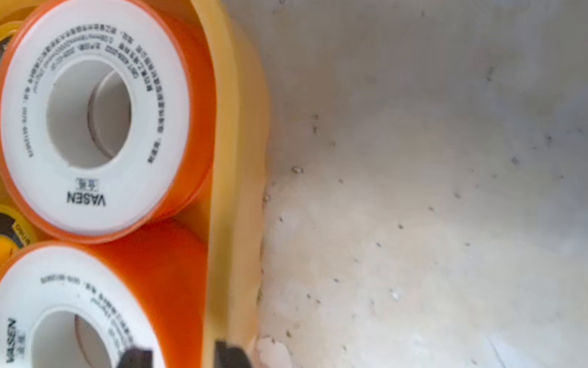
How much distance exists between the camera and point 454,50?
6.33 inches

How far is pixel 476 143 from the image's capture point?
0.163 m

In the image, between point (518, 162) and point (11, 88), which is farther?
point (518, 162)

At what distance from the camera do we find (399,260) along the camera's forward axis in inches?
6.73

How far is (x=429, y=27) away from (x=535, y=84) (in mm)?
31

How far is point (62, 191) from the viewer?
0.130m

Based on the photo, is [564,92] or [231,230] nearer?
[231,230]

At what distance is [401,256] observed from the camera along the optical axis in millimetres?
171

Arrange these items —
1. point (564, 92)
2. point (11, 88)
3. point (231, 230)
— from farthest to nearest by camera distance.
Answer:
point (564, 92) → point (11, 88) → point (231, 230)

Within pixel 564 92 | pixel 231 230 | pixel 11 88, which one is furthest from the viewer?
pixel 564 92

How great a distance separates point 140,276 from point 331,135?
0.077 metres

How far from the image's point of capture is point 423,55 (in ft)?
0.534

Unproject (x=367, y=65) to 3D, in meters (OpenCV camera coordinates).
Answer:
(0.023, -0.037, 0.166)

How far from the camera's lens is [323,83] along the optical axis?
0.557 ft

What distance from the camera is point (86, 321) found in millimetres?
139

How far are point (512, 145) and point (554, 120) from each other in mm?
12

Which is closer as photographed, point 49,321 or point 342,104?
point 49,321

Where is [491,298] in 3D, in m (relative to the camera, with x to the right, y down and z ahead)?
(0.053, 0.029, 0.167)

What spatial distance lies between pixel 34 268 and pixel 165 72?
0.220ft

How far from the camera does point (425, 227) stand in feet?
0.552

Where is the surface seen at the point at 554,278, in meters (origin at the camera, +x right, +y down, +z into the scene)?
(0.068, 0.022, 0.163)

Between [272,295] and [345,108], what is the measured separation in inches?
2.57
